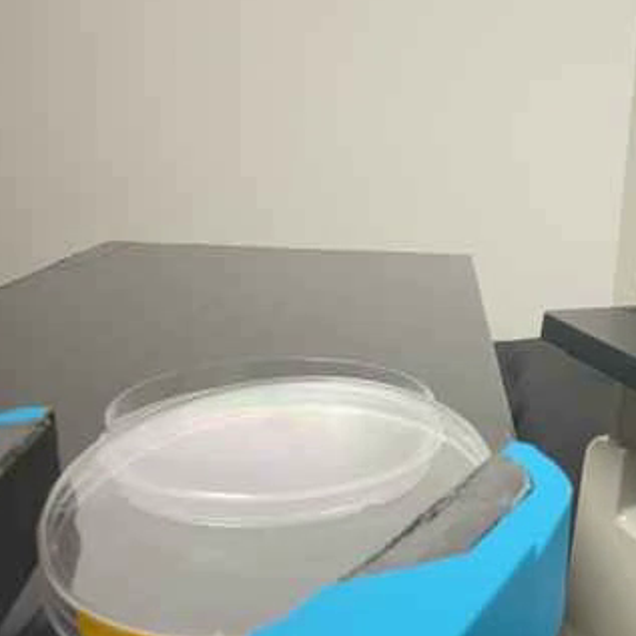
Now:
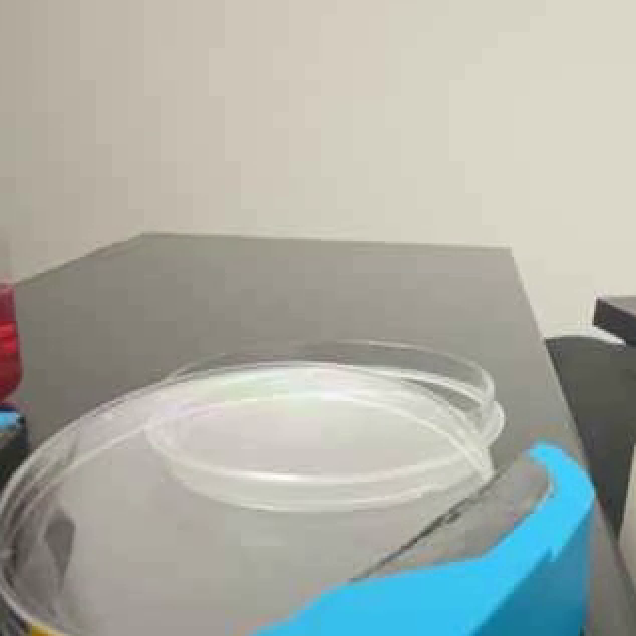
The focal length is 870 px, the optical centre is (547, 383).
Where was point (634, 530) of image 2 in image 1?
[586, 534]
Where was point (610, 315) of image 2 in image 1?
[557, 330]
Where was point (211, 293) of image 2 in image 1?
[168, 306]
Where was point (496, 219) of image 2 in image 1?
[460, 223]
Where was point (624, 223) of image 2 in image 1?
[587, 227]
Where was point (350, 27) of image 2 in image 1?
[311, 32]
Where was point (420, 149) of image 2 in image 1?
[383, 154]
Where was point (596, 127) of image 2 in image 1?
[558, 132]
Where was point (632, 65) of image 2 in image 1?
[593, 71]
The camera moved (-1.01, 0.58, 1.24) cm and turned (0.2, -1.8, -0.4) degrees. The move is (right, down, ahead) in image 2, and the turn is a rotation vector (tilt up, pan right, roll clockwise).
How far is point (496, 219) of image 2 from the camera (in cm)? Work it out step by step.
In image 1: (460, 223)
Lens distortion: small
With the camera's turn undone = (460, 223) rotated by (-0.2, 1.8, 0.4) degrees = (489, 226)
Parallax in x = 489 − 496 = -7 px, too small to triangulate
Depth ≈ 103.6 cm
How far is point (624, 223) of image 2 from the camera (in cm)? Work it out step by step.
In image 1: (587, 227)
Lens distortion: small
With the camera's turn undone = (587, 227) rotated by (-0.2, 1.8, 0.4) degrees = (615, 230)
Parallax in x = 615 − 624 = -9 px, too small to triangulate
Depth ≈ 104.2 cm
